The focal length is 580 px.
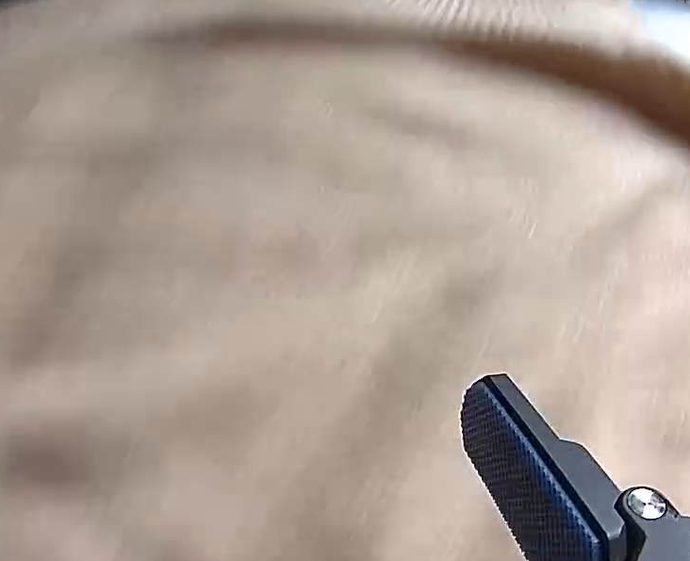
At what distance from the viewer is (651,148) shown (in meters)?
0.222

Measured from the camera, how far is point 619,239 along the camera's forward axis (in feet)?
0.621

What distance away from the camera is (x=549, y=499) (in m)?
0.086

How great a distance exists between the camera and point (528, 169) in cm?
20.6

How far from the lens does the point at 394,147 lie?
21.0cm

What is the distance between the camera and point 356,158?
8.11 inches

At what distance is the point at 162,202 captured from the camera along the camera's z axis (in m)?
0.193

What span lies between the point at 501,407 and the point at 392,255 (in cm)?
8.8

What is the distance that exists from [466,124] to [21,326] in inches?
7.01

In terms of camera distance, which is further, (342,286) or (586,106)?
(586,106)

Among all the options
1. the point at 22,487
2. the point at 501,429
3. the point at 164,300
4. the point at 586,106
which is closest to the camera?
the point at 501,429

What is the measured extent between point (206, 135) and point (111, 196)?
1.71 inches

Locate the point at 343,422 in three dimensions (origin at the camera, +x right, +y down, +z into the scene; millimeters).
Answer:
(1, 39, 156)

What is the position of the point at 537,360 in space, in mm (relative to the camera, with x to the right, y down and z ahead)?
(59, 25, 167)

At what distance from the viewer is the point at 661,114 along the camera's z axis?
0.229 m

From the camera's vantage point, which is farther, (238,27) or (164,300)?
(238,27)

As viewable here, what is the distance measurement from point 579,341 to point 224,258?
116mm

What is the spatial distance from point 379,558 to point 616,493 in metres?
0.074

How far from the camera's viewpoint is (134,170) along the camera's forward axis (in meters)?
0.201

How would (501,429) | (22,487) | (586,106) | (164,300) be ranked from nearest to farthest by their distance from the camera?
(501,429) → (22,487) → (164,300) → (586,106)

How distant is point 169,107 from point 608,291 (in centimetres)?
17.9

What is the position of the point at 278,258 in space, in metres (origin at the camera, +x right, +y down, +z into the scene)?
(-0.021, -0.007, 0.183)

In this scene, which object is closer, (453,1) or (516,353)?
(516,353)
